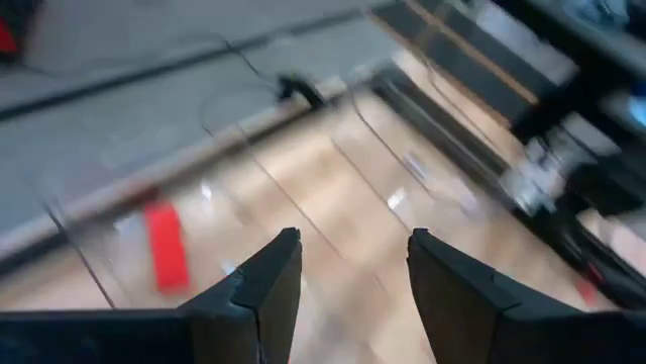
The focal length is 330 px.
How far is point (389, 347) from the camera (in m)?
0.354
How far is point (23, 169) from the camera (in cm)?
116.6
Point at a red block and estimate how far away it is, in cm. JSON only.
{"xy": [163, 218], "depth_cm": 34.2}
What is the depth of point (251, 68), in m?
1.786
